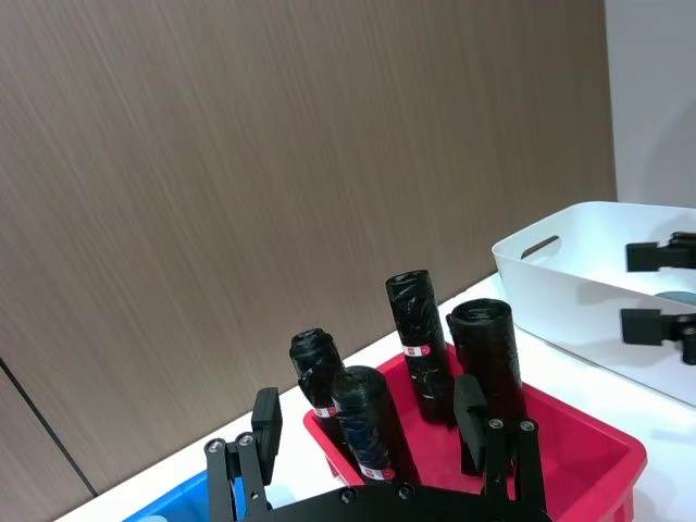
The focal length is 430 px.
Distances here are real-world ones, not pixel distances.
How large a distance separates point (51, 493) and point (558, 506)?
1.769 ft

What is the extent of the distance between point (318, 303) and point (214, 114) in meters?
0.280

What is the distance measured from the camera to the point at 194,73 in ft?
1.574

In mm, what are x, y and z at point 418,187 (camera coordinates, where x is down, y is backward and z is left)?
(-101, -642, -102)

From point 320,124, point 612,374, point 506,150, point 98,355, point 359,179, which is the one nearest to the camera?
point 612,374

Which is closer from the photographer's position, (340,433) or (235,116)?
(340,433)

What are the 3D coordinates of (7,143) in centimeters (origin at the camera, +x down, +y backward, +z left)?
(-11.0, -41.7, 33.7)

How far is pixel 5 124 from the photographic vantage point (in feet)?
1.359

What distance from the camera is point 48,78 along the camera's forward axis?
0.422m

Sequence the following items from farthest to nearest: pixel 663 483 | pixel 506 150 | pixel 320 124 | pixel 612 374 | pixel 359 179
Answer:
1. pixel 506 150
2. pixel 359 179
3. pixel 320 124
4. pixel 612 374
5. pixel 663 483

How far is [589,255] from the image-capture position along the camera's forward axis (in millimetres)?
625

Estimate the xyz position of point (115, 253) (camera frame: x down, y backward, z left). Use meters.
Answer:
(-0.001, -0.478, 0.263)

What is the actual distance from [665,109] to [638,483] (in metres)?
0.646

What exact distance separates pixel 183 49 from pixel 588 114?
0.693 metres

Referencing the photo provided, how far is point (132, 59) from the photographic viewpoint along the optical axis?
0.451 metres

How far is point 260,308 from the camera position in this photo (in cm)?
56.8

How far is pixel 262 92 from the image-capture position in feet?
1.697

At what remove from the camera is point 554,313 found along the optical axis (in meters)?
0.498

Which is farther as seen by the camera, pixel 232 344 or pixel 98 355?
pixel 232 344

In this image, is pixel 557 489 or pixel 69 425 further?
pixel 69 425

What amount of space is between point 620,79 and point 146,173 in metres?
0.804

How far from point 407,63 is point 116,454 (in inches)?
24.82

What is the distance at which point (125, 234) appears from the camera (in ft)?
1.571
